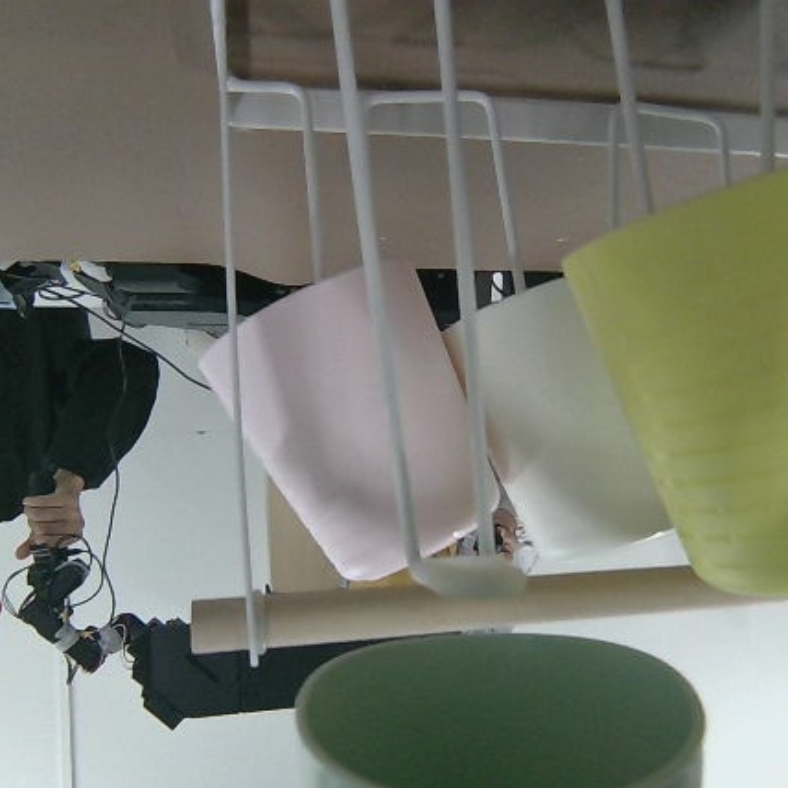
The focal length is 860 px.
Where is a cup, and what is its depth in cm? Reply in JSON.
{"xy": [477, 759], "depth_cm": 17.1}
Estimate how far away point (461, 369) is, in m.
0.28
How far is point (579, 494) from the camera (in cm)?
27.6
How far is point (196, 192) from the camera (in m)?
0.41
